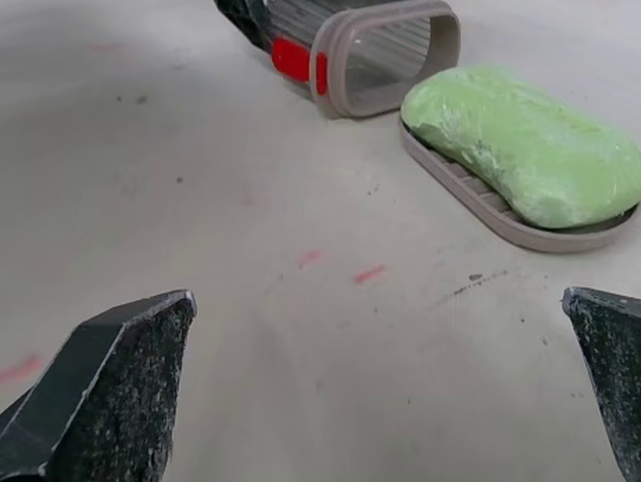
Estimate how far from the lens the point at (294, 71) is. Roughly is fine. Tell me briefly. It's 24cm away.
Compare the depth of the point at (409, 249) and the point at (322, 52). Which is farther? Tell me briefly. The point at (322, 52) is farther.
Does the gap between the lens and the point at (389, 460) exceed 4.8cm? Return a boolean. true
